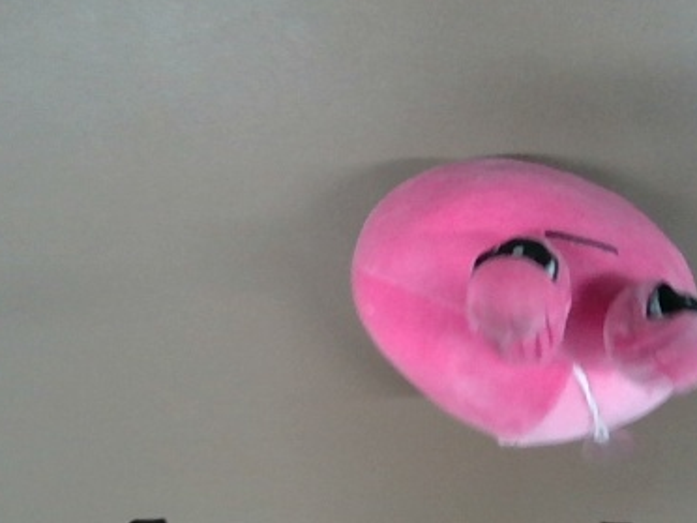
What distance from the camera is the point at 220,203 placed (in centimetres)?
46.6

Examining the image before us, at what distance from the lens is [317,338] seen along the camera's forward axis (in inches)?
19.10

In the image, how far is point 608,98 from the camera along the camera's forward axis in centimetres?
42.7

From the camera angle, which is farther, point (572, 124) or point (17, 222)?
point (17, 222)

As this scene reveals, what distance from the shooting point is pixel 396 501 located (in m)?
0.515

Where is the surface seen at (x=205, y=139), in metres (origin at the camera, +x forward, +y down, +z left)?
(0.456, -0.073, 0.085)

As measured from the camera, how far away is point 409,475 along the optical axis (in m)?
0.508

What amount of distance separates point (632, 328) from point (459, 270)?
0.084 meters

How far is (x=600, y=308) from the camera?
309mm

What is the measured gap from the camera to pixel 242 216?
46.7 centimetres

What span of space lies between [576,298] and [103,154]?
0.302 m

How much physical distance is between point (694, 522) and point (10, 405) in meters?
0.492

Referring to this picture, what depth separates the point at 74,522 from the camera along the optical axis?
21.24 inches

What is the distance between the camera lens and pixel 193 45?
0.441 meters

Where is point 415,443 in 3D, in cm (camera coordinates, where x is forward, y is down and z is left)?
(50.1, 12.7, -4.7)

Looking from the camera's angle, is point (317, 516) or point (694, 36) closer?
point (694, 36)

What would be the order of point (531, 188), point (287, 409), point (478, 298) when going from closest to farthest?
point (478, 298)
point (531, 188)
point (287, 409)

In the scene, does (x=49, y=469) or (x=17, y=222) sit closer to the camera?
(x=17, y=222)

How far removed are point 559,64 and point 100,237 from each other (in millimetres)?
303

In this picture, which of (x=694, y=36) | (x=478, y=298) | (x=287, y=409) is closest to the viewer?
(x=478, y=298)

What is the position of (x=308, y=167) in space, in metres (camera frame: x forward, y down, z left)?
(0.455, -0.057, 0.024)

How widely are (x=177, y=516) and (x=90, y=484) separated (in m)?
0.064
